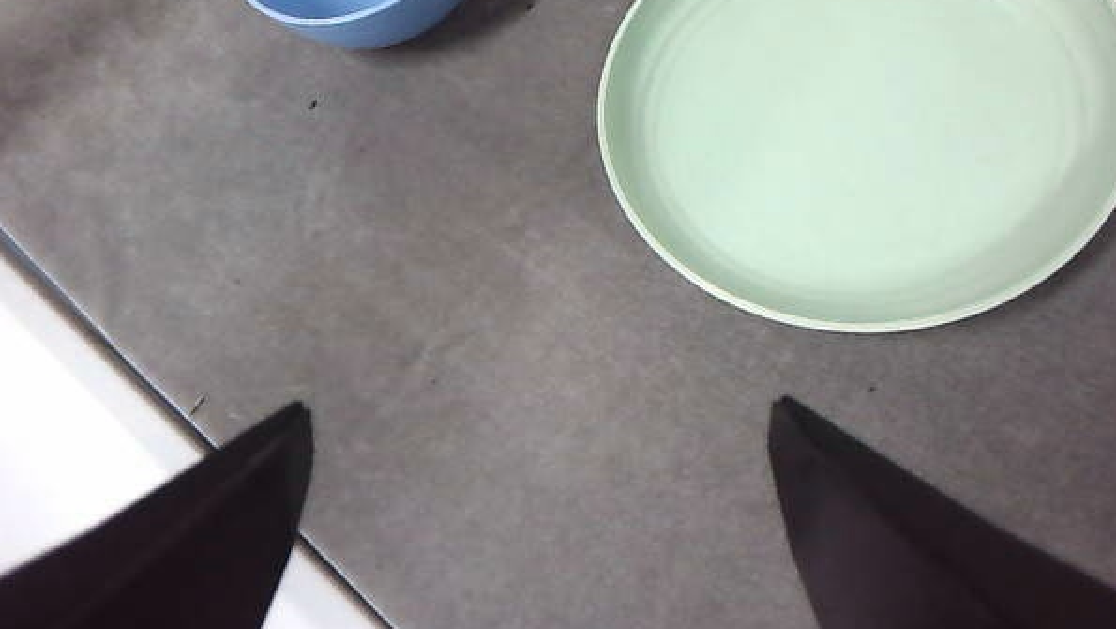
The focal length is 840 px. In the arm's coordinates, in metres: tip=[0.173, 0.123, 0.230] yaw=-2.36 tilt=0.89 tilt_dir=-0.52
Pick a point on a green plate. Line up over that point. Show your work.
Green plate: at (865, 87)
Spot straight below the gripper: (721, 570)
Error right in the image ≈ 0.078 m
Error up in the image ≈ 0.186 m
Image right, in the arm's axes = (cos(yaw), sin(yaw)) = (cos(-2.36), sin(-2.36)) = (-0.710, -0.704)
Image up, in the arm's axes = (-sin(yaw), cos(yaw)) = (0.704, -0.710)
Move = error right * image right + error up * image up = 0.078 * (-0.710, -0.704) + 0.186 * (0.704, -0.710) = (0.076, -0.187) m
Goal = tip + move = (0.173, 0.123) + (0.076, -0.187) = (0.249, -0.064) m
Length of the move = sqrt(0.076^2 + (-0.187)^2) = 0.202 m
Lined up before the move (within 0.02 m)? 0.202 >= 0.02, so no
